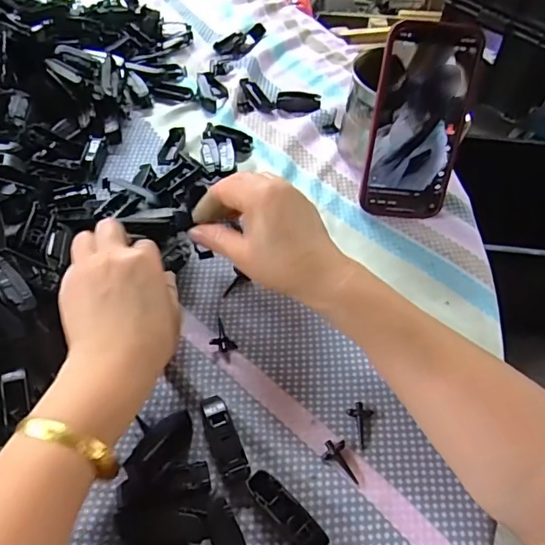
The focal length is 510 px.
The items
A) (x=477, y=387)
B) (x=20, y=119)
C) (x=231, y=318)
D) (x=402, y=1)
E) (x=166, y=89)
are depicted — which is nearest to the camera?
(x=477, y=387)

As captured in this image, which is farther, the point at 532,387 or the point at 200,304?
the point at 200,304

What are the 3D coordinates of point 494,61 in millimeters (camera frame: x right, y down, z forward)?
(768, -731, 1752)

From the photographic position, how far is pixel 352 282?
316 mm

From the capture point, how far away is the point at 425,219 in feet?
1.549

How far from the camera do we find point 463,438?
1.024 ft

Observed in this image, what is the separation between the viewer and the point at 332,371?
370 millimetres

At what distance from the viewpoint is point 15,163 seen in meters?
0.418

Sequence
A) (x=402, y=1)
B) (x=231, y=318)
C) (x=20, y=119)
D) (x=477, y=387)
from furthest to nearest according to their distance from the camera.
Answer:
1. (x=402, y=1)
2. (x=20, y=119)
3. (x=231, y=318)
4. (x=477, y=387)

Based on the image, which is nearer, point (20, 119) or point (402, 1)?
point (20, 119)

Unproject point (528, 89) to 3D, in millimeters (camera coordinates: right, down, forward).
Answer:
(862, -616, 1710)

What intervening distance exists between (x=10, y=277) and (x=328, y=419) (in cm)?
23.5

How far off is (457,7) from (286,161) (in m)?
1.588

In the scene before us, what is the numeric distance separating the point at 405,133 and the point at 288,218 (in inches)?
6.70

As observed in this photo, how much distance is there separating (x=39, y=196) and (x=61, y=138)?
0.089m

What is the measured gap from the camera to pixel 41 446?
242 millimetres

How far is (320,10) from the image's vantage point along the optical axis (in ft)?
8.320

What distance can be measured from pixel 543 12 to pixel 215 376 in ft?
5.526

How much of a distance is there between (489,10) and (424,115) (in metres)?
1.526

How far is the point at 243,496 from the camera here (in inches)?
12.27

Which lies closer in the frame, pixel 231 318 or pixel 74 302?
pixel 74 302

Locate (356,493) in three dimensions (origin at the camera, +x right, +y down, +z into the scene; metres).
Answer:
(0.052, 0.137, 0.317)

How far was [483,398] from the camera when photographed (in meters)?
0.300
